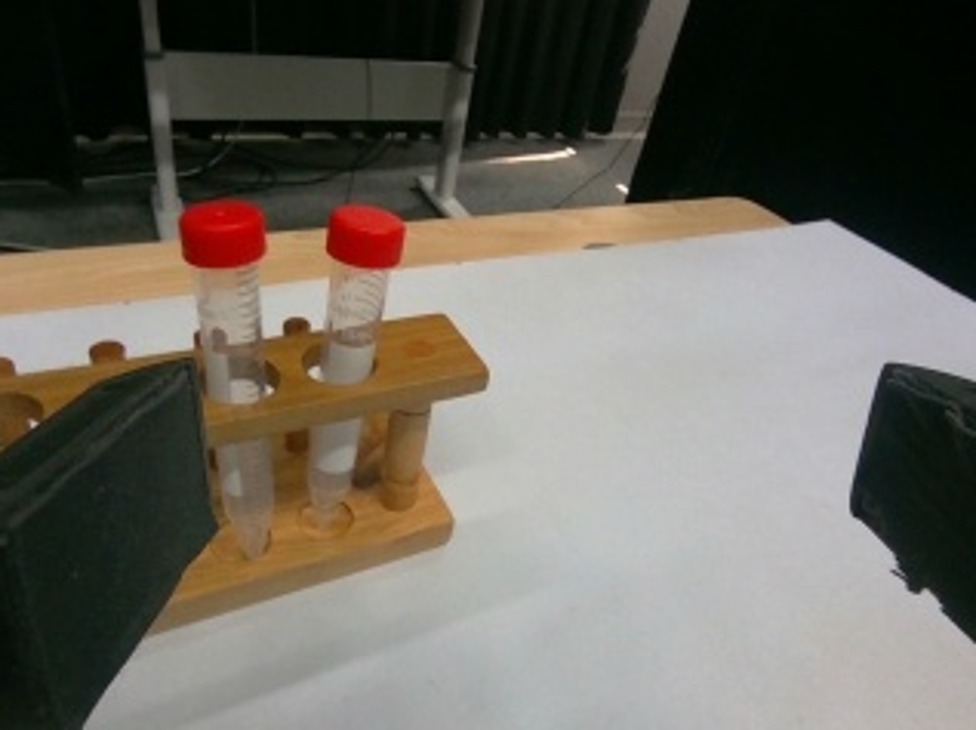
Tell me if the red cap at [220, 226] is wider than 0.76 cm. yes
